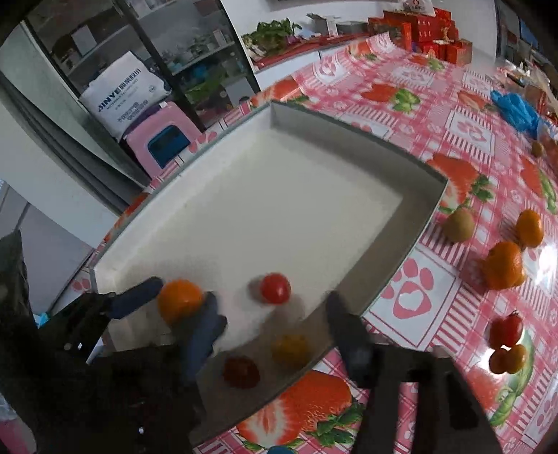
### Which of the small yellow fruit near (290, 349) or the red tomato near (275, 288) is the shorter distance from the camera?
The small yellow fruit

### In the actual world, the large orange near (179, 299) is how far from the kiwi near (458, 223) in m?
Approx. 0.208 metres

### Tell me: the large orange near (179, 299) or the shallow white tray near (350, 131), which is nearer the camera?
The large orange

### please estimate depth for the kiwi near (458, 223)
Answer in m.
Approx. 0.127 metres

